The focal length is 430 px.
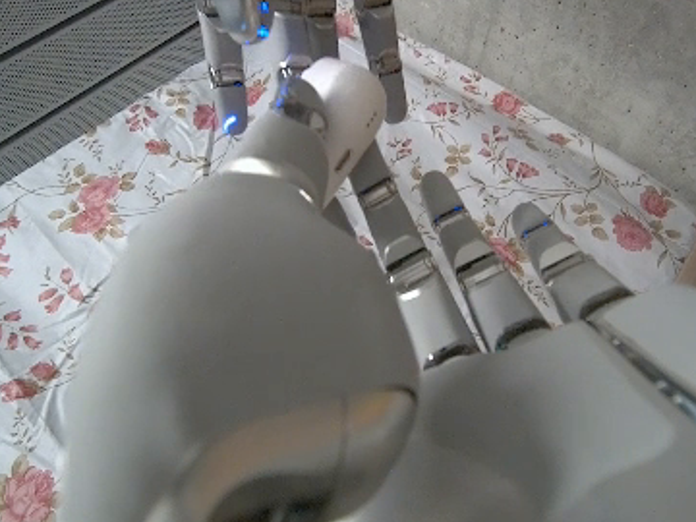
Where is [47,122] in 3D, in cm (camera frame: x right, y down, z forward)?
(-89.4, -38.7, 141.1)

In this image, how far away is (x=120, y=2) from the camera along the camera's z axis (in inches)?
53.63

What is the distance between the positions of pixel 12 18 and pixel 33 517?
118.9 centimetres

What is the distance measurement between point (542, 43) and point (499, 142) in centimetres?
24.3

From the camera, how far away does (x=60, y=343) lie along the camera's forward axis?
23.91 inches

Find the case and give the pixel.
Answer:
(341,107)

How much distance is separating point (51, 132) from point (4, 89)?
0.560 ft

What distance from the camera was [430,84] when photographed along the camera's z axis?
2.654 ft

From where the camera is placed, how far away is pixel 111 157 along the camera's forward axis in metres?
0.737

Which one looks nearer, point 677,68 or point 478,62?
point 677,68

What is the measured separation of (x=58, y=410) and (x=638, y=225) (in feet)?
2.716

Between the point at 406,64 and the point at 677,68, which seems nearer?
the point at 677,68

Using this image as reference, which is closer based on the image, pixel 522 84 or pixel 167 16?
pixel 522 84

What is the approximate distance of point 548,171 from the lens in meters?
0.685

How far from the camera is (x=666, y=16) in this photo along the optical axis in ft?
2.001

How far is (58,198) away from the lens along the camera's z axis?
0.701 metres

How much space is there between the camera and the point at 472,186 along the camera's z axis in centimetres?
70.4

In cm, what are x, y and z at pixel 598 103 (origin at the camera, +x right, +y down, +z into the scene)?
(49.1, -28.3, 77.9)
